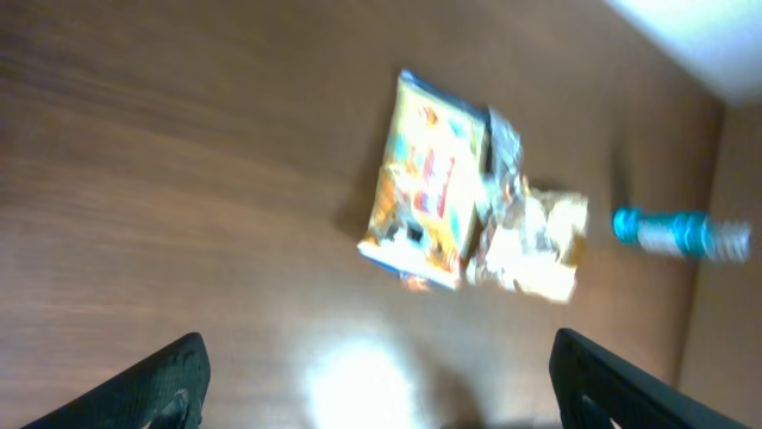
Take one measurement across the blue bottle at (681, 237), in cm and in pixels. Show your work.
Physical span ≈ 7.1 cm
Opposite edges: (679, 256), (684, 212)
Apparent span = √((684 - 679)² + (256 - 212)²) = 44 px
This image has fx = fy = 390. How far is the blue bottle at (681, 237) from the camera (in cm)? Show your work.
Distance from the camera = focal length × physical span / apparent span = 390 × 7.1 / 44 = 62.9 cm
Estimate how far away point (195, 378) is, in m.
0.089
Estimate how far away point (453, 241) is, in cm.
46.3
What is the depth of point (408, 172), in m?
0.442
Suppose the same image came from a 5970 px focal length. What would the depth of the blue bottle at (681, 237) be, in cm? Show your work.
Distance from the camera = focal length × physical span / apparent span = 5970 × 7.1 / 44 = 963.3 cm
